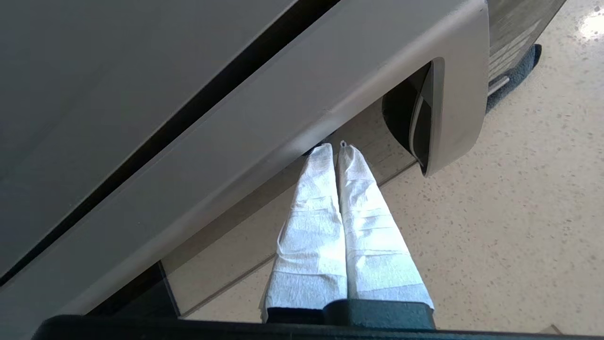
How far is point (511, 259) from me, looking through this camera?
0.308 m.
depth from camera for point (571, 259)
0.292 m.
Compute the depth of point (579, 281) in camera coordinates.
0.289 m.
how far is it point (550, 195) to point (498, 147)
0.068 m.
Please tell me the depth of point (454, 314) as seen from the camera.
0.318 m.
What depth would a depth sensor at the camera report for point (498, 147)?
0.324 m.
